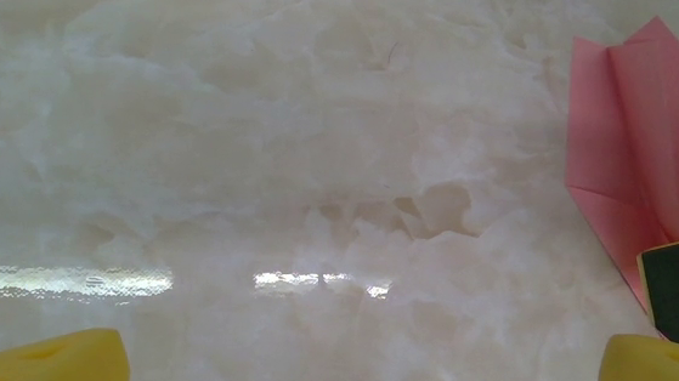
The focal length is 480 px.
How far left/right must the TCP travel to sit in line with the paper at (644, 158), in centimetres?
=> Approximately 15.3 cm to the right.
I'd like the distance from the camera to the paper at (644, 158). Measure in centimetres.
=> Roughly 25.9 cm from the viewpoint.
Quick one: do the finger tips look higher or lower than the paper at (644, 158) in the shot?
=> The finger tips are lower in the shot.
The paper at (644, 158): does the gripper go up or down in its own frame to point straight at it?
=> Move the gripper down.
